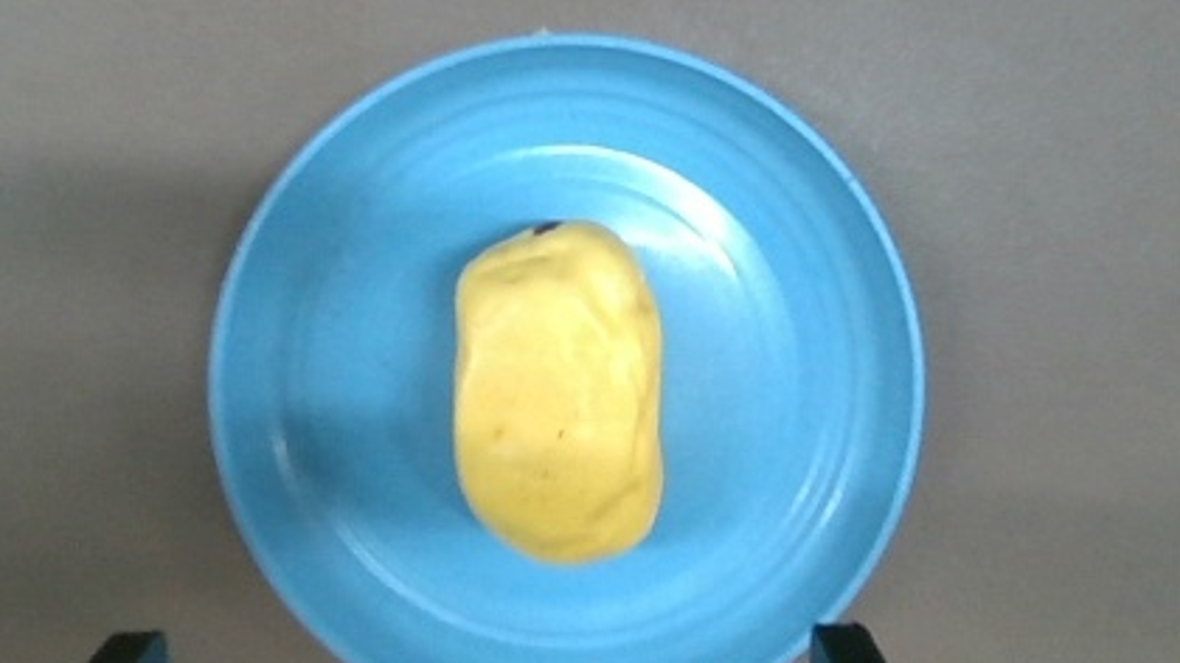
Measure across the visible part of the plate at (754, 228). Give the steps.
Actual span ≈ 19.9 cm
Edges: (318, 635), (817, 136)
Span in pixels = sqrt((817 - 318)^2 + (635 - 136)^2) = 706 px
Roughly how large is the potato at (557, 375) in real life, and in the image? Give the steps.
Actual span ≈ 8.8 cm
Edges: (557, 223), (557, 560)
Span in pixels = 560 - 223 = 337 px
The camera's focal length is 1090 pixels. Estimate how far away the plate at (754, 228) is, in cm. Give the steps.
Distance from the camera = focal length * actual span / span in pixels = 1090 * 19.9 / 706 = 30.7 cm
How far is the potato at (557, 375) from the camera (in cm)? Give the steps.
Distance from the camera = focal length * actual span / span in pixels = 1090 * 8.8 / 337 = 28.5 cm
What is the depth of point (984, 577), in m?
0.328
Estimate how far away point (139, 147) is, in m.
0.320
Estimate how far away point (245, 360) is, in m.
0.307
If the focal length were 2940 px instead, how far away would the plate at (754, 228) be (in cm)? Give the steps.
Distance from the camera = focal length * actual span / span in pixels = 2940 * 19.9 / 706 = 82.9 cm
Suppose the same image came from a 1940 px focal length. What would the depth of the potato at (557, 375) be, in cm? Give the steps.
Distance from the camera = focal length * actual span / span in pixels = 1940 * 8.8 / 337 = 50.7 cm
